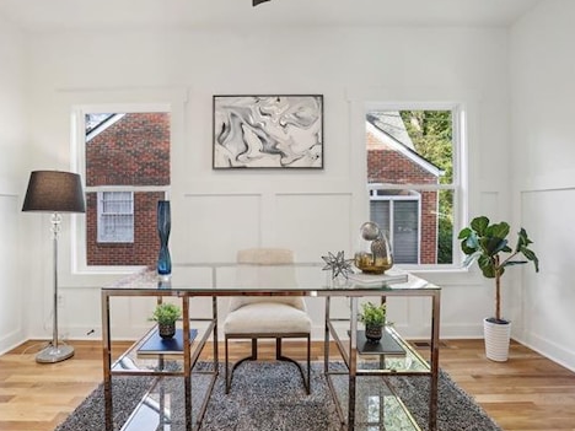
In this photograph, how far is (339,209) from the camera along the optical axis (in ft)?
10.5

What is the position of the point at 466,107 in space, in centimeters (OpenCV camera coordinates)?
(160, -97, 331)

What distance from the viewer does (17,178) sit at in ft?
9.90

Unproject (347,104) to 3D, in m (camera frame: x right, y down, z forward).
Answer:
(0.52, -0.99, 3.22)

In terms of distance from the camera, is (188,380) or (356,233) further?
(356,233)

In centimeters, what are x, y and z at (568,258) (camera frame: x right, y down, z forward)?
(207, 32, 275)

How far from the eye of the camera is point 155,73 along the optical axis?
3.15 meters

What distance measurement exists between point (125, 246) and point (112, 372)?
1819 millimetres

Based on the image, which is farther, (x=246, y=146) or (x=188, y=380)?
(x=246, y=146)

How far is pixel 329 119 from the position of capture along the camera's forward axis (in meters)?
3.21

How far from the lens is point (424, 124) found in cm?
341

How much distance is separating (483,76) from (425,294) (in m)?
2.55

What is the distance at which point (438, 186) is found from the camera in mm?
3377

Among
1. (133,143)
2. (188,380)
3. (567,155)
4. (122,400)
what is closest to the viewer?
(188,380)

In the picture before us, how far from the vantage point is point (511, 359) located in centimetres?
286

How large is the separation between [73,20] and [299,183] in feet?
7.77

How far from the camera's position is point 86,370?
2539 mm

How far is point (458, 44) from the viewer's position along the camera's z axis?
328 centimetres

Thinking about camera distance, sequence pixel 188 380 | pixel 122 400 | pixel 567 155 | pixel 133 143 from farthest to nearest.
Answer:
pixel 133 143 → pixel 567 155 → pixel 122 400 → pixel 188 380

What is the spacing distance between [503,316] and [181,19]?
385 cm

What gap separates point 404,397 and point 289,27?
9.95 feet

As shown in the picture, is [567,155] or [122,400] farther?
[567,155]

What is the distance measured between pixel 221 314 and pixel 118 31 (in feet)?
8.86
